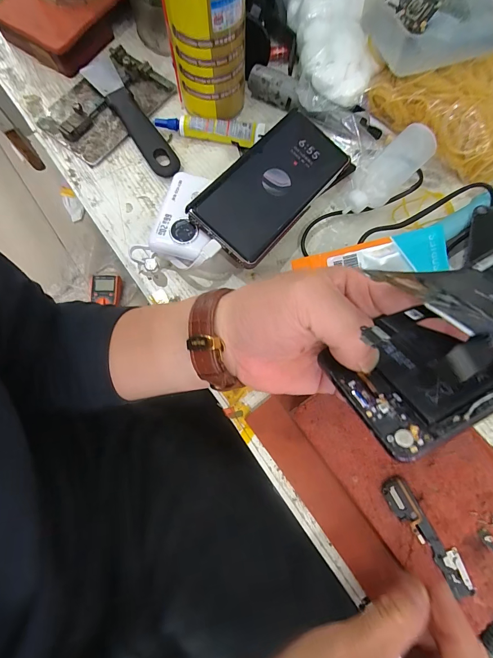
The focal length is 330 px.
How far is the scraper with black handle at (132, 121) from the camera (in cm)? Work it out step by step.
Edges: (92, 61), (176, 173)
Real span ≈ 14.4 cm
Span in the image = sqrt((176 - 92)^2 + (173 - 61)^2) = 140 px
Distance = focal length * real span / span in the image = 330 * 14.4 / 140 = 33.9 cm
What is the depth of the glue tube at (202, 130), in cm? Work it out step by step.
Edges: (153, 121), (264, 135)
Real span ≈ 11.3 cm
Span in the image = sqrt((264 - 153)^2 + (135 - 121)^2) = 112 px
Distance = focal length * real span / span in the image = 330 * 11.3 / 112 = 33.3 cm
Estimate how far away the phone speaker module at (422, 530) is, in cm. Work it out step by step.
Edges: (386, 479), (471, 595)
Real span ≈ 9.7 cm
Span in the image = sqrt((471 - 386)^2 + (595 - 479)^2) = 144 px
Distance = focal length * real span / span in the image = 330 * 9.7 / 144 = 22.2 cm
